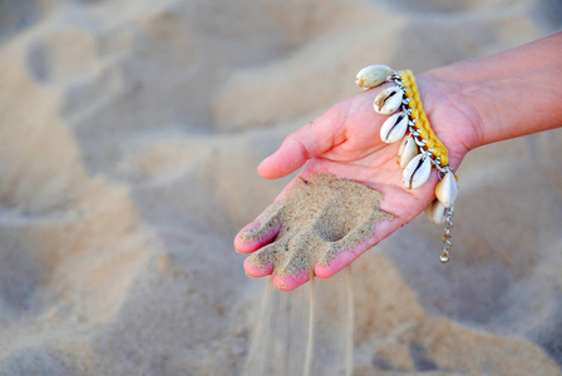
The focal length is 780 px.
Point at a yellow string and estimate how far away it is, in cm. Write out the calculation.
Pixel: (423, 118)
Endpoints: (402, 70), (443, 166)
Size in pixels = sqrt((443 - 402)**2 + (166 - 70)**2) = 104 px
True size ~ 6.2 cm
Depth = focal length * true size / size in pixels = 780 * 6.2 / 104 = 46.5 cm
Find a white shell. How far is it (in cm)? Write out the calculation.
Pixel: (447, 189)
Endpoints: (445, 207), (449, 171)
Size in pixels = sqrt((449 - 445)**2 + (207 - 171)**2) = 36 px
True size ~ 2.1 cm
Depth = focal length * true size / size in pixels = 780 * 2.1 / 36 = 45.5 cm
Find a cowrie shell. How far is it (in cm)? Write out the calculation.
Pixel: (417, 172)
Endpoints: (408, 188), (427, 154)
Size in pixels = sqrt((427 - 408)**2 + (188 - 154)**2) = 39 px
True size ~ 2.3 cm
Depth = focal length * true size / size in pixels = 780 * 2.3 / 39 = 46.0 cm
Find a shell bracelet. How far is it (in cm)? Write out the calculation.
Pixel: (413, 141)
Endpoints: (380, 65), (448, 258)
Size in pixels = sqrt((448 - 380)**2 + (258 - 65)**2) = 205 px
True size ~ 12.1 cm
Depth = focal length * true size / size in pixels = 780 * 12.1 / 205 = 46.0 cm
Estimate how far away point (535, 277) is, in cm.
51.3
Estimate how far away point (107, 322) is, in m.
0.476
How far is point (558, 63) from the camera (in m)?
0.478
